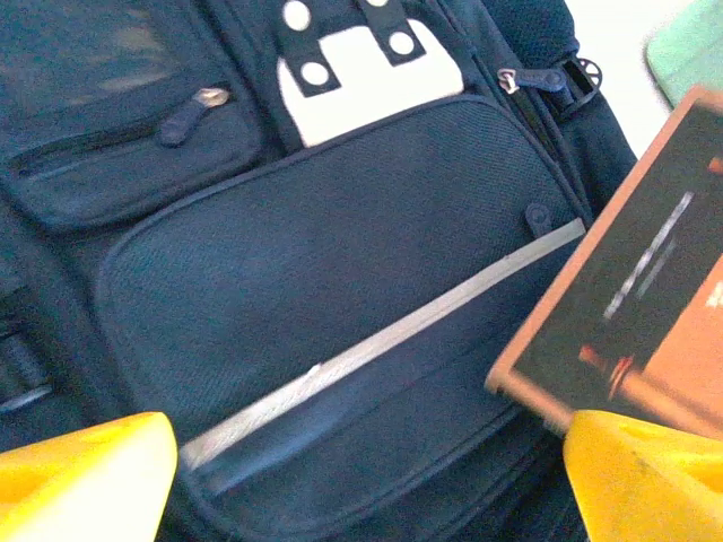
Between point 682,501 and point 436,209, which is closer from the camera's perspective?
point 682,501

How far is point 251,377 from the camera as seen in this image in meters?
0.184

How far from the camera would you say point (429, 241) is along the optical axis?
22.3 centimetres

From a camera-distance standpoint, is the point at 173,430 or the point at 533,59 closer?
the point at 173,430

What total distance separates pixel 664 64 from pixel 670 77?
0.013m

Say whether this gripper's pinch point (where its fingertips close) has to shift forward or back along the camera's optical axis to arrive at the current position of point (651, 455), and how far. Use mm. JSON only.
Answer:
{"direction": "back", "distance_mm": 24}

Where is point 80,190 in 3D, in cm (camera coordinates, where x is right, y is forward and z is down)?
(-12.3, 19.2, -3.5)

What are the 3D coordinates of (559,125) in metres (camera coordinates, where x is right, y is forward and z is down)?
(0.118, 0.264, -0.086)

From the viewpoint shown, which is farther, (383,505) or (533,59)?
(533,59)

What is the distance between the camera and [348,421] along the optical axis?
0.186 meters

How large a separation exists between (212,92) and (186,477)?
178mm

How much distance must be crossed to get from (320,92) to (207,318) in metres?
0.133

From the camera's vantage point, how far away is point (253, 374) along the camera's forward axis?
185 millimetres

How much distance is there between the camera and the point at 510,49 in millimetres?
268

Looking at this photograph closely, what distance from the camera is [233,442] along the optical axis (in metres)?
0.171

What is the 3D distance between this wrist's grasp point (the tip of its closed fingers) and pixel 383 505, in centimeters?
10.3

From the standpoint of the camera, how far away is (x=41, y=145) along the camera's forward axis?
195 millimetres

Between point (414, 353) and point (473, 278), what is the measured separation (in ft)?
0.161

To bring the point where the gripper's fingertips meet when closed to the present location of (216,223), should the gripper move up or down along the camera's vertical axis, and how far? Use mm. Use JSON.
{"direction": "up", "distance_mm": 56}

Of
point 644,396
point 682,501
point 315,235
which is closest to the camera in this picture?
point 682,501

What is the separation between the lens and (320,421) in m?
0.183

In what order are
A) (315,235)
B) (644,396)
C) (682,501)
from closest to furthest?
(682,501), (644,396), (315,235)

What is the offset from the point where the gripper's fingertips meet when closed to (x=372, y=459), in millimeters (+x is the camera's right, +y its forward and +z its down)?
(3, 89, 43)

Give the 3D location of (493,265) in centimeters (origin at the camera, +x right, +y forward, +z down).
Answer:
(6.6, 22.4, -0.2)

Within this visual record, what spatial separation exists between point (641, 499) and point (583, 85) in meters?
0.263

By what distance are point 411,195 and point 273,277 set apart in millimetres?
81

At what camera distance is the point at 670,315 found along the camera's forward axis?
166 mm
